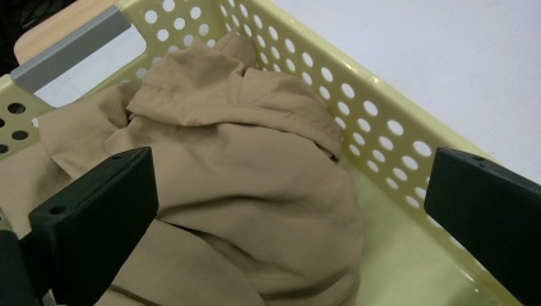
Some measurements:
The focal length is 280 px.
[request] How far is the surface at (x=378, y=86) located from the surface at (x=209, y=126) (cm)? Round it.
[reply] 10 centimeters
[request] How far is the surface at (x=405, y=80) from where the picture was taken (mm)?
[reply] 221 millimeters
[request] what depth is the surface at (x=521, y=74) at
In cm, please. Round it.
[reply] 21 centimeters
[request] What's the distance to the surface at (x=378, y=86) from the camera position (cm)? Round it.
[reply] 13 centimeters
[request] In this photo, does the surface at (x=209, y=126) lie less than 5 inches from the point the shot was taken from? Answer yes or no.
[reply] No
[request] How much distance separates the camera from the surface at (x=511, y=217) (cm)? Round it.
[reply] 7 centimeters
